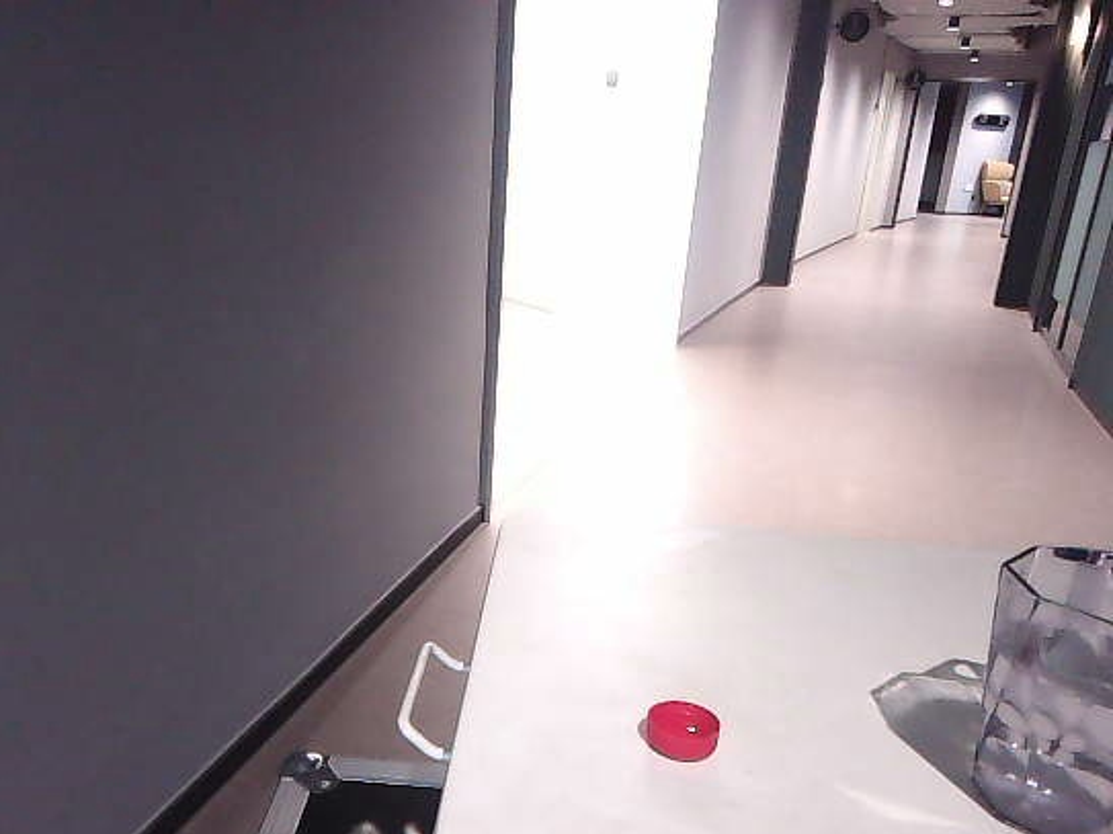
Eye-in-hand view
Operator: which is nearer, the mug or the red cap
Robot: The mug
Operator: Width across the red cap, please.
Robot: 3.5 centimeters
